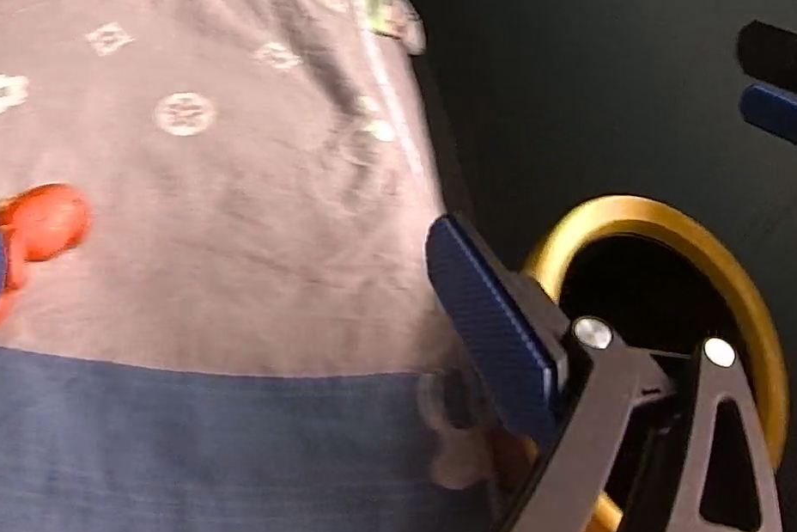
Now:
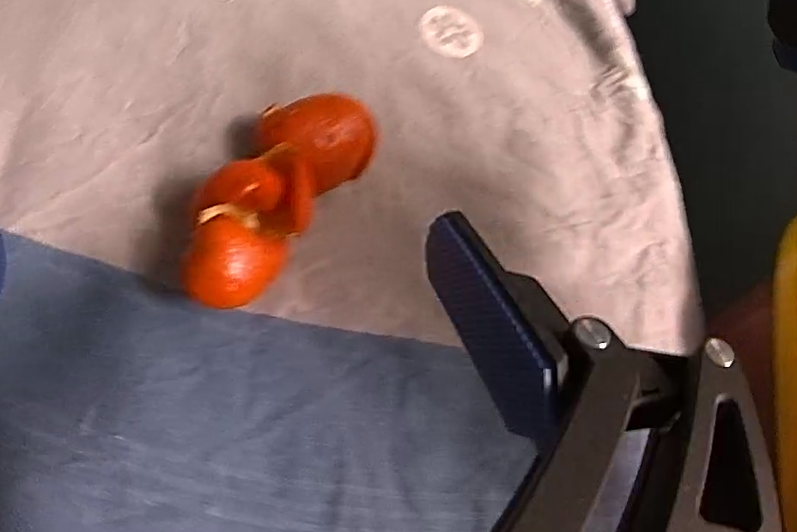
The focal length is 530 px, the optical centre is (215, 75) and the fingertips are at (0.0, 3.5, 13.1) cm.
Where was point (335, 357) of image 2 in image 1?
[51, 375]
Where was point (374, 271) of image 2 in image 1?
[85, 313]
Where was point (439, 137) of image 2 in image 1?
[157, 206]
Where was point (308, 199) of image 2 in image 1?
[24, 266]
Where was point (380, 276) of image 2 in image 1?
[88, 316]
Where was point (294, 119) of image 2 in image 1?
[15, 208]
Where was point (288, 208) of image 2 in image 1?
[10, 272]
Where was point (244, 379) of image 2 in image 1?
out of view
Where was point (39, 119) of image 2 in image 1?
out of view
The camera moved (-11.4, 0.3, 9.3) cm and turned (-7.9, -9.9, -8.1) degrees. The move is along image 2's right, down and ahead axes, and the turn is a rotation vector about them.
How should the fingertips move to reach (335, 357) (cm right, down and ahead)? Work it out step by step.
Match in image 1: (51, 375)
Lens distortion: too large to triangulate
Depth by eye ≈ 19.0 cm
Right of the camera ≈ 4.9 cm
Down from the camera ≈ 11.5 cm
Offset = (right, down, depth) - fingertips = (4.9, 11.5, 19.0) - (0.0, 3.5, 13.1) = (4.9, 8.0, 5.9) cm
Between the fingers? no
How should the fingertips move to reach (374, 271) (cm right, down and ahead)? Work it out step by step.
Match in image 1: (85, 313)
Lens distortion: too large to triangulate
Depth by eye ≈ 22.0 cm
Right of the camera ≈ 7.2 cm
Down from the camera ≈ 8.8 cm
Offset = (right, down, depth) - fingertips = (7.2, 8.8, 22.0) - (0.0, 3.5, 13.1) = (7.2, 5.3, 8.9) cm
Between the fingers? no
